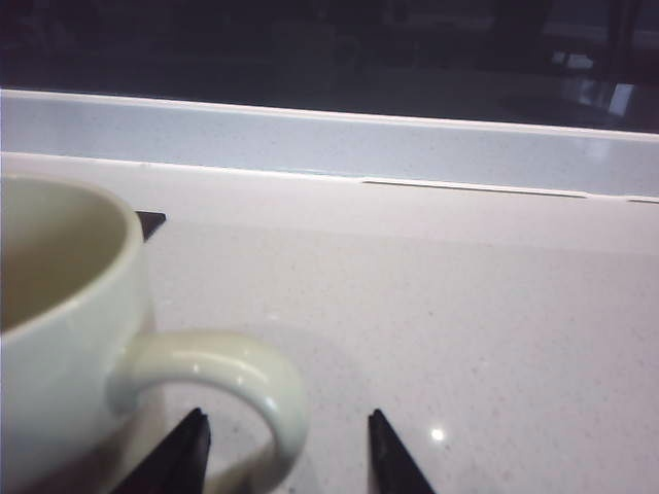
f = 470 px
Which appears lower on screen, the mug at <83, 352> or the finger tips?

the finger tips

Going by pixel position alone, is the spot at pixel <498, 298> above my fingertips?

yes

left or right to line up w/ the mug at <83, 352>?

left

